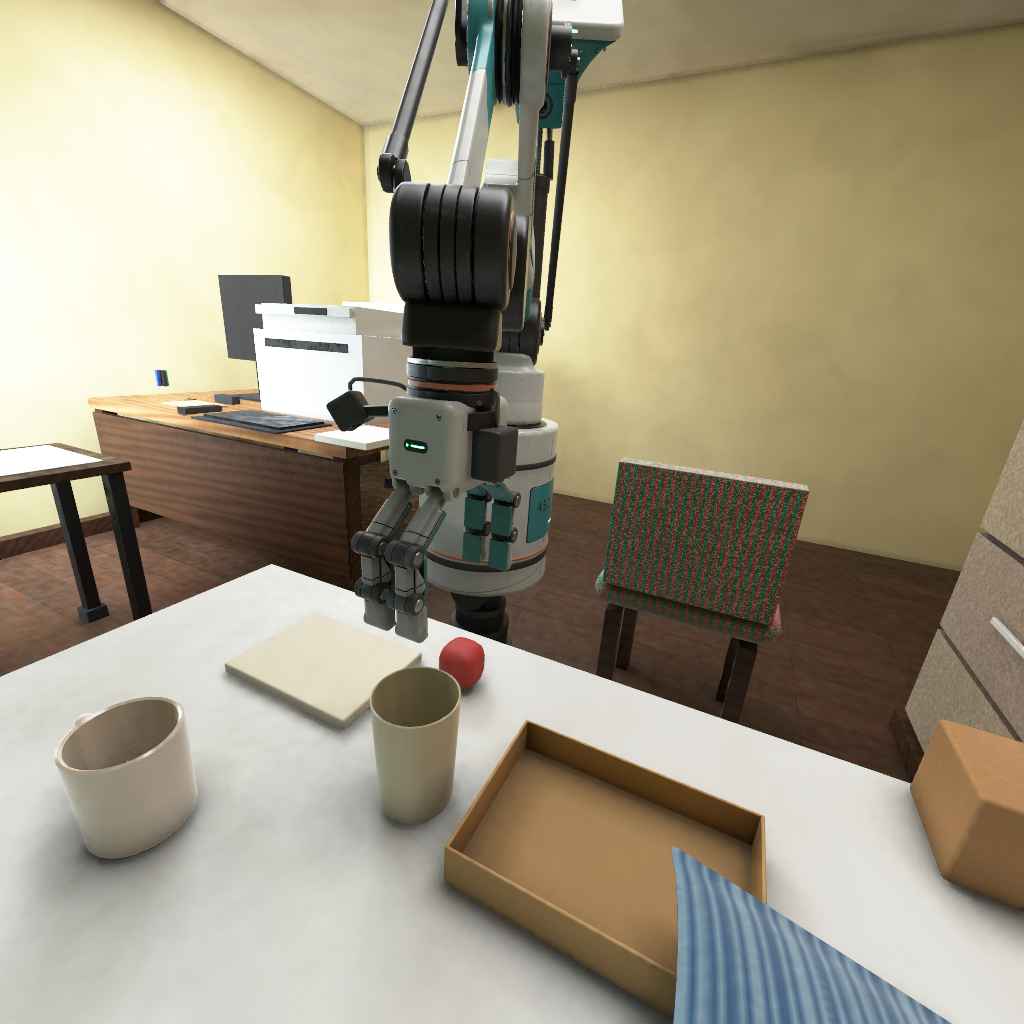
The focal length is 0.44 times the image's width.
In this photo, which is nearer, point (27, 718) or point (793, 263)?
point (27, 718)

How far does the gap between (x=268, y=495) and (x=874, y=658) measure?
8.765 feet

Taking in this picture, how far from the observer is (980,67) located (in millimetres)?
2367

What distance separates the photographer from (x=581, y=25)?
0.809 metres

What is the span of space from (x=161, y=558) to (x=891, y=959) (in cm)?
294.6

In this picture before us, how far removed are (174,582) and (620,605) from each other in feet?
6.810

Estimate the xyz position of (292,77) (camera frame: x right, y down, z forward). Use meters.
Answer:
(-1.476, -2.922, 3.204)

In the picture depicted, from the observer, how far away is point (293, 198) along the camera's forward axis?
3.448m

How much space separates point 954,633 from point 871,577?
1.659 m

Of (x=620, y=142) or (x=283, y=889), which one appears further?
(x=620, y=142)

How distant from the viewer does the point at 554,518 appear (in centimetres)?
339.7

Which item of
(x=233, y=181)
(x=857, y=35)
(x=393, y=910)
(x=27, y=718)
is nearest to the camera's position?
(x=393, y=910)

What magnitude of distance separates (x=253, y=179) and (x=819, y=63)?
3459mm

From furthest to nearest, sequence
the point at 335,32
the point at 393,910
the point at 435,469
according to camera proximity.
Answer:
the point at 335,32
the point at 393,910
the point at 435,469

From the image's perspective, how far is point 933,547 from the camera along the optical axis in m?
2.973

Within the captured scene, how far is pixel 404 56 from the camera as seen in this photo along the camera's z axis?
9.455ft

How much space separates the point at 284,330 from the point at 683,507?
6.807 feet

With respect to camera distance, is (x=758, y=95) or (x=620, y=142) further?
(x=620, y=142)

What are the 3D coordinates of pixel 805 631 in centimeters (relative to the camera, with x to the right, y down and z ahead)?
(133.2, 54.2, 216.3)

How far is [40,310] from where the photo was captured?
236.2 cm

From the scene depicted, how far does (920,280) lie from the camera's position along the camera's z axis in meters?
2.671

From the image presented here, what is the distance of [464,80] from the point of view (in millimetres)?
3101

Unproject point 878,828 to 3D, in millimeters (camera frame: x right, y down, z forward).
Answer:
(335, 289, 436)
